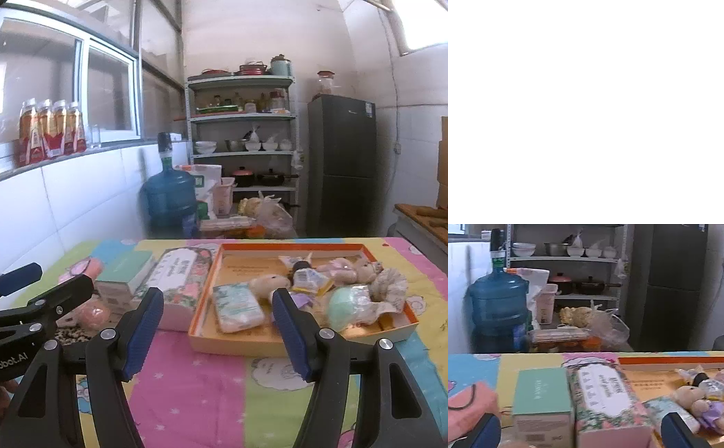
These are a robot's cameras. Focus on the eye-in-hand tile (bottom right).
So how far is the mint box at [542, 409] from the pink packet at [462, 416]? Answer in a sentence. The real-world distance between the mint box at [542, 409] and the pink packet at [462, 416] is approximately 98 mm.
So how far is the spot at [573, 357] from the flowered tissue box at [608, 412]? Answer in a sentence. The real-world distance between the spot at [573, 357] and the flowered tissue box at [608, 412] is approximately 245 mm.
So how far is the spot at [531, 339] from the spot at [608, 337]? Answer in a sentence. The real-world distance between the spot at [531, 339] and the spot at [608, 337] is approximately 377 mm.
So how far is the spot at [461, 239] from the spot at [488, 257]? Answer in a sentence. The real-world distance between the spot at [461, 239] and the spot at [488, 257] is approximately 450 mm.
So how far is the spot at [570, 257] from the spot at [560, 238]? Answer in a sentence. The real-world distance between the spot at [570, 257] and the spot at [560, 238] is approximately 335 mm.
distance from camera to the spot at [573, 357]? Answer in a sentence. In camera coordinates, the spot at [573, 357] has a depth of 475 mm.
